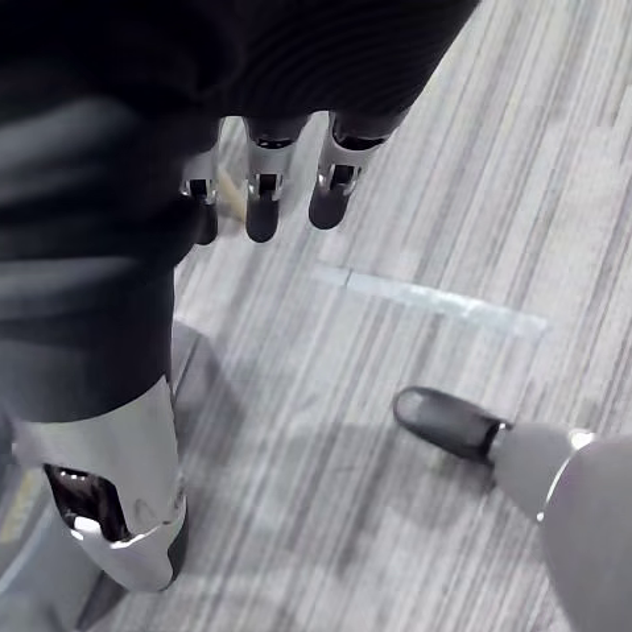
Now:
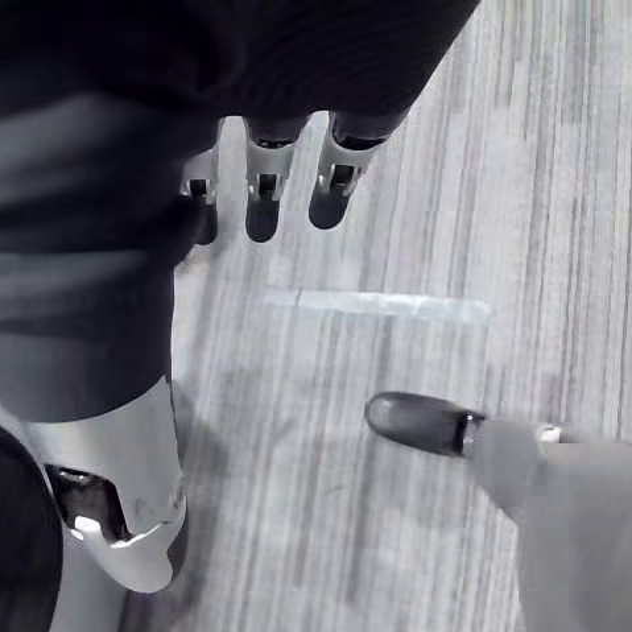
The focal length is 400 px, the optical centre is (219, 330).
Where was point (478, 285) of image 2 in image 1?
[539, 299]
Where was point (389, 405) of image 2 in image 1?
[420, 400]
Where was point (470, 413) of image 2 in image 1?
[503, 422]
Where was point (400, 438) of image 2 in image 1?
[424, 433]
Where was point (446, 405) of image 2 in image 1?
[478, 411]
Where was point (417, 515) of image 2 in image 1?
[425, 508]
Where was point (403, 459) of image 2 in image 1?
[422, 454]
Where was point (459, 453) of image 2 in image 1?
[483, 458]
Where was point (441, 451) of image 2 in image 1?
[463, 454]
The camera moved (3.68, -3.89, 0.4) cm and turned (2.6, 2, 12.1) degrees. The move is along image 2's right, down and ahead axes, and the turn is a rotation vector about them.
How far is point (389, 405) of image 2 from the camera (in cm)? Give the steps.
Same point in image 1: (420, 400)
Lens distortion: small
Corrected for the turn = (420, 400) rotated by (-2.6, -2, -12.1) degrees = (416, 375)
Parallax in y = 375 - 405 = -30 px
Pixels from centre = 375 - 330 = 45 px
Depth = (focal length * move down - pixels from centre * move ahead) / parallax = (400 * (-3.89) - 45 * 0.4) / (-30) = (-1556 - 18) / (-30) = -1574 / (-30) = 52.5 cm
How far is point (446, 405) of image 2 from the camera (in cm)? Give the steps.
Same point in image 1: (478, 411)
Lens distortion: small
Corrected for the turn = (478, 411) rotated by (-2.6, -2, -12.1) degrees = (473, 374)
Parallax in y = 374 - 405 = -31 px
Pixels from centre = 374 - 330 = 44 px
Depth = (focal length * move down - pixels from centre * move ahead) / parallax = (400 * (-3.89) - 44 * 0.4) / (-31) = (-1556 - 17.6) / (-31) = -1573.6 / (-31) = 50.8 cm
